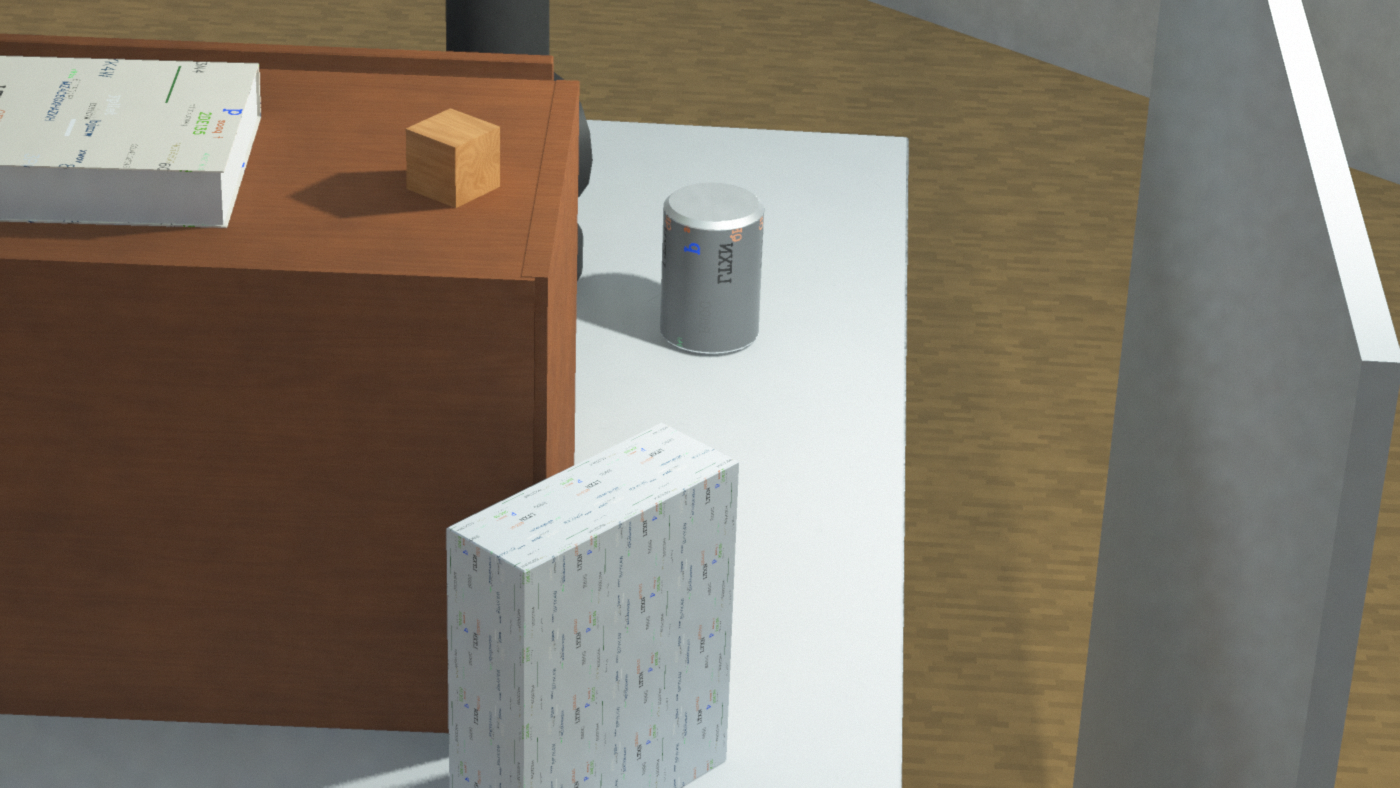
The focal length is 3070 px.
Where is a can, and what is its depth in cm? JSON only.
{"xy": [711, 268], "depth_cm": 223.3}
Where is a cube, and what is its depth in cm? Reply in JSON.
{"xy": [453, 157], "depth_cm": 175.9}
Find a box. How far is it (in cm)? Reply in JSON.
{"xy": [596, 623], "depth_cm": 168.8}
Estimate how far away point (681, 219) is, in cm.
222.6
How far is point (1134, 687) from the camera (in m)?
2.45
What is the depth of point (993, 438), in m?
3.97
